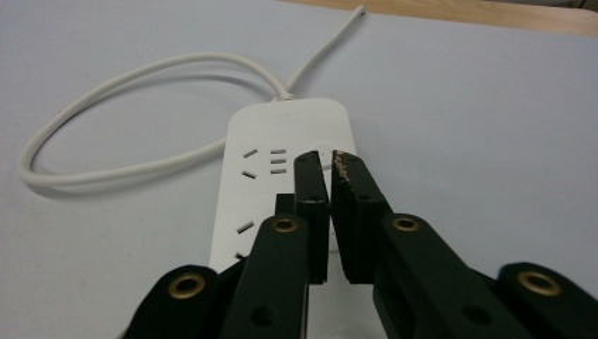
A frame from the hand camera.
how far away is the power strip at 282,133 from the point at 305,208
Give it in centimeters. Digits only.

8.3

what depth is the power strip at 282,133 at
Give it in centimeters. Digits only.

15.6

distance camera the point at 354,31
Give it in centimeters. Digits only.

27.3

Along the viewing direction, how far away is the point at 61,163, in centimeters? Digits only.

20.0

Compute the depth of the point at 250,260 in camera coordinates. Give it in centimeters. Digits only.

6.1

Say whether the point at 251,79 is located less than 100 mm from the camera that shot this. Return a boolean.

false

